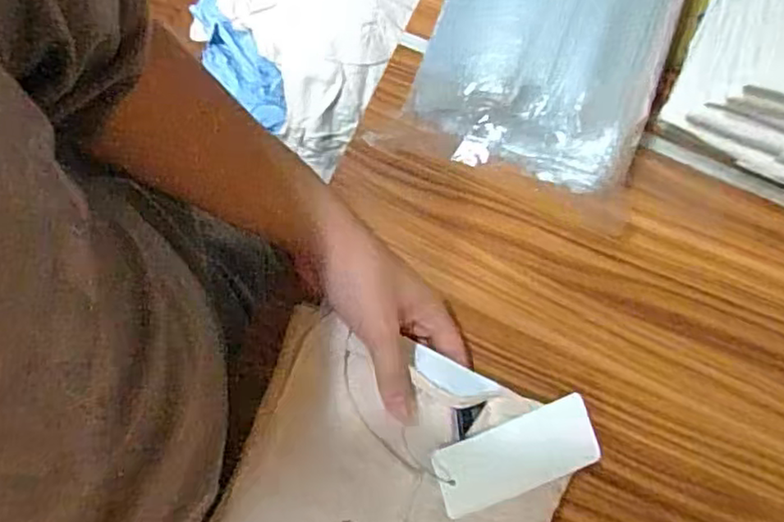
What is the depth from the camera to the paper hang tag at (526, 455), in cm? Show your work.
Opposite edges: (439, 486), (592, 424)
Actual size across the view ~ 11.4 cm
Size in pixels = sqrt((592 - 439)**2 + (486 - 424)**2) = 165 px
Focal length ~ 650 px
Depth = focal length * actual size / size in pixels = 650 * 11.4 / 165 = 44.9 cm
